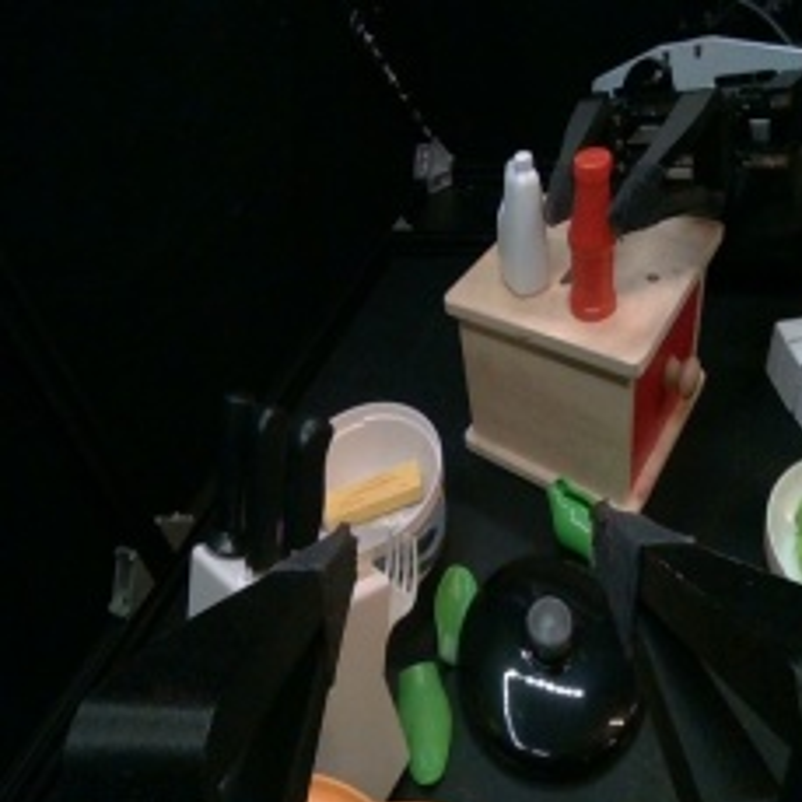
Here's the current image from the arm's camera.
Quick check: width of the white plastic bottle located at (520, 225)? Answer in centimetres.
A gripper closing on the white plastic bottle located at (520, 225) needs an opening of about 2.9 centimetres.
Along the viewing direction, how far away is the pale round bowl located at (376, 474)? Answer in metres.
The camera sees the pale round bowl located at (376, 474) at a depth of 0.423 metres.
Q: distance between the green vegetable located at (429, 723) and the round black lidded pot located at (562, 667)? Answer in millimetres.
The distance separating the green vegetable located at (429, 723) and the round black lidded pot located at (562, 667) is roughly 82 millimetres.
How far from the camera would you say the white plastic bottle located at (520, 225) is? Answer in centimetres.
Along the camera's viewing axis, the white plastic bottle located at (520, 225) is 34.4 centimetres out.
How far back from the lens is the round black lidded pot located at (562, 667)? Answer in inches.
Along the camera's viewing axis, the round black lidded pot located at (562, 667) is 12.3 inches out.
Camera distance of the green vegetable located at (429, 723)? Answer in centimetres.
Looking through the camera, the green vegetable located at (429, 723) is about 32.2 centimetres away.
